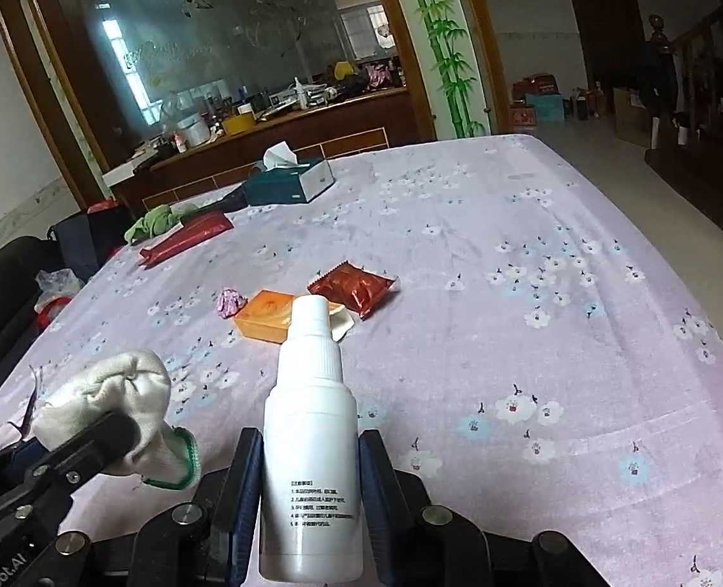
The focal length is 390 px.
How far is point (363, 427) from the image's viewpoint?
247mm

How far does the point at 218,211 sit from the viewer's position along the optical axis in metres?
0.690

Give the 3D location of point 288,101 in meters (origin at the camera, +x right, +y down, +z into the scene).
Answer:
(-0.216, -0.634, 1.161)

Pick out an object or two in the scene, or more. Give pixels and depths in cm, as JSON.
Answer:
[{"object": "glove", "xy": [117, 402], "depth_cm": 13.4}, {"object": "white spray bottle", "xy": [311, 441], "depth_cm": 9.9}]

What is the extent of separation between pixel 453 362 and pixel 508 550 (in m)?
0.212

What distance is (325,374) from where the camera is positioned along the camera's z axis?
117mm

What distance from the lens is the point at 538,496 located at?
0.176m

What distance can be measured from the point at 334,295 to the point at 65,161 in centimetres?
171.7

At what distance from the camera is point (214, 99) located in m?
1.246

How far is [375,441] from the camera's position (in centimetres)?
10.6

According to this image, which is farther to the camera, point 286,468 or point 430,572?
point 286,468

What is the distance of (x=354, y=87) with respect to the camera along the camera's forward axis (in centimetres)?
109.5

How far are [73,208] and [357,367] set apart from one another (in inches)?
76.69

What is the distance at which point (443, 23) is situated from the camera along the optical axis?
3.408 ft

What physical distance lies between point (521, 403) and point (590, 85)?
4.981m

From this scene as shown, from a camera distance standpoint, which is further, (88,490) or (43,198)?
(43,198)

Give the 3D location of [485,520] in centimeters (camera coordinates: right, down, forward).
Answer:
(6.9, 11.5, 17.4)

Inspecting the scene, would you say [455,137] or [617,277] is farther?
[455,137]
